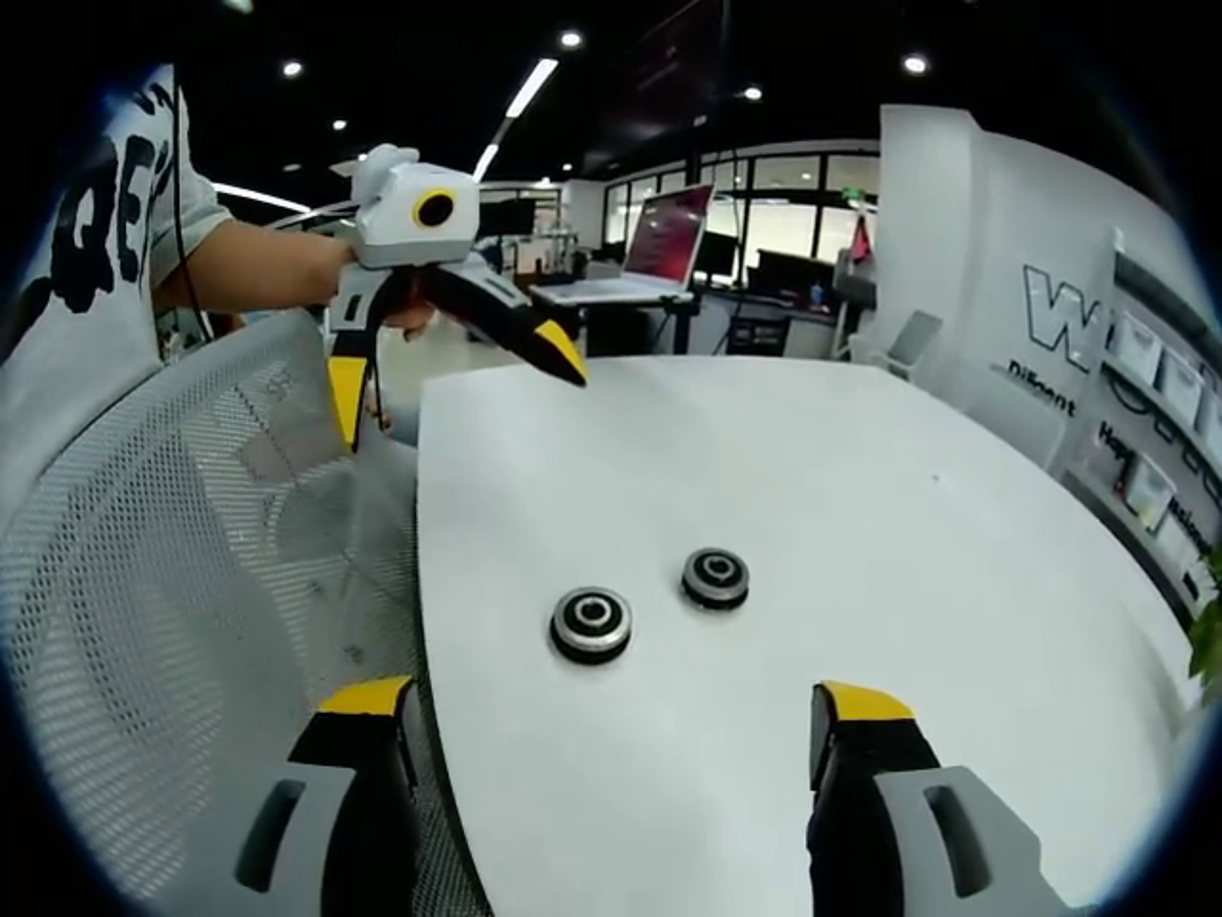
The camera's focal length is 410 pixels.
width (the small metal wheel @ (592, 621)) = 4.2 cm
